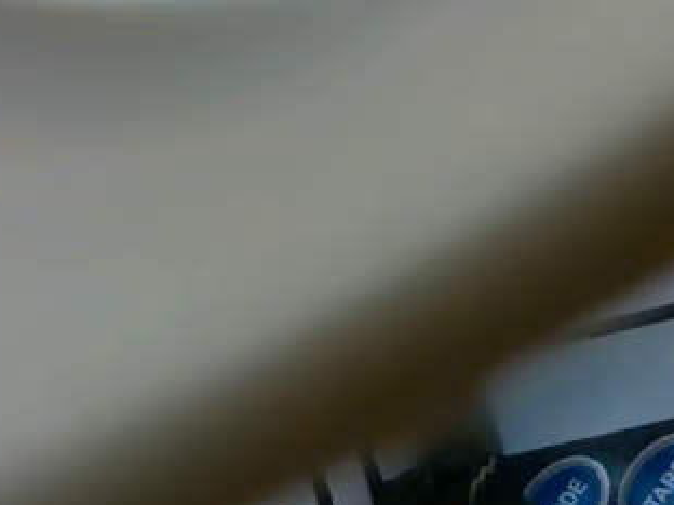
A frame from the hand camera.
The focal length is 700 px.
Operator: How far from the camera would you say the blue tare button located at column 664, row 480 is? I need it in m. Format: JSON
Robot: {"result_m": 0.086}
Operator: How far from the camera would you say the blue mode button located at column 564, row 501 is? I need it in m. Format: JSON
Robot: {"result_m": 0.089}
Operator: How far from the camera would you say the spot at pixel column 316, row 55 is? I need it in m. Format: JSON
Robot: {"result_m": 0.107}
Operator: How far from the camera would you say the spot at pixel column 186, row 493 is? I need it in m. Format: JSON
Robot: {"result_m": 0.107}
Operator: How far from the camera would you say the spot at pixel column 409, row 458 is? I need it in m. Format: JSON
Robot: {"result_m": 0.092}
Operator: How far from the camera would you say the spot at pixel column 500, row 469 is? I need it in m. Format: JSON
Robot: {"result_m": 0.090}
